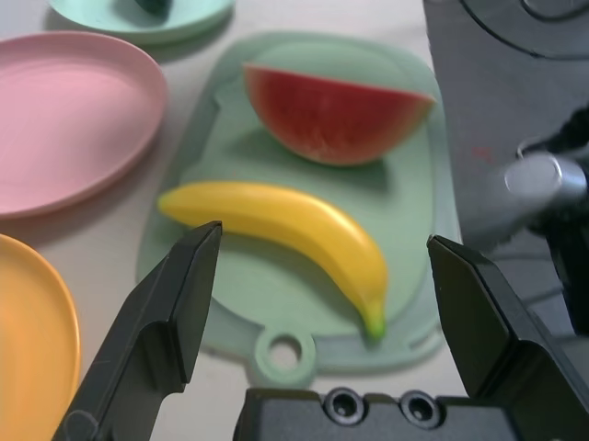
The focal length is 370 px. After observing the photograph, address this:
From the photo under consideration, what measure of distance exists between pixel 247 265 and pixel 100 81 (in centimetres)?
23.6

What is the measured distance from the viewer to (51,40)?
33.2 centimetres

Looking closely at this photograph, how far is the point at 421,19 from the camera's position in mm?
430

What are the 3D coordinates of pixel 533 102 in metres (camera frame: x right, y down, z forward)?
(1.023, -0.516, 1.538)

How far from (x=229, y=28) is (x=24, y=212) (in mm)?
281

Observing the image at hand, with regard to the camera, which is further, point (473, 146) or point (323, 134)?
point (473, 146)

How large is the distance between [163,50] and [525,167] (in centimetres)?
51.5

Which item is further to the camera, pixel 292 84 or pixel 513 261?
pixel 513 261

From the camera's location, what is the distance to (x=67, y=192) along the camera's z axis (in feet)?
0.896

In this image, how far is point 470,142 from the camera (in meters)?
1.424

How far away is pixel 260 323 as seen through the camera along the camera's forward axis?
0.751 ft

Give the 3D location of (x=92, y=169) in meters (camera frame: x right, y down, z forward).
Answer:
(-0.160, -0.042, 0.285)

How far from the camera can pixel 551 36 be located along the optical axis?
1784 millimetres

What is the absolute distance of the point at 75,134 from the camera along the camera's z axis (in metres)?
0.304

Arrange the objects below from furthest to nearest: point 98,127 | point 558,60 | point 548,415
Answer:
1. point 558,60
2. point 98,127
3. point 548,415

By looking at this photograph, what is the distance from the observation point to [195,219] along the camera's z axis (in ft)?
0.795

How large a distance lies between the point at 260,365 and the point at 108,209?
16.4 centimetres

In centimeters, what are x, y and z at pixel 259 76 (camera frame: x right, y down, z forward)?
(-2.6, -10.8, 26.7)

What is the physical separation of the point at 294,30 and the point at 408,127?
21.7 centimetres

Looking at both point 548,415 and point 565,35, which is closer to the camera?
point 548,415

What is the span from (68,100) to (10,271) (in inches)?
6.61

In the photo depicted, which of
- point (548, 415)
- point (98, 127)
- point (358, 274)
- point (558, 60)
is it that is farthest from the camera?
point (558, 60)

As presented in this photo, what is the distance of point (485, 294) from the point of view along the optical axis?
3.49 inches
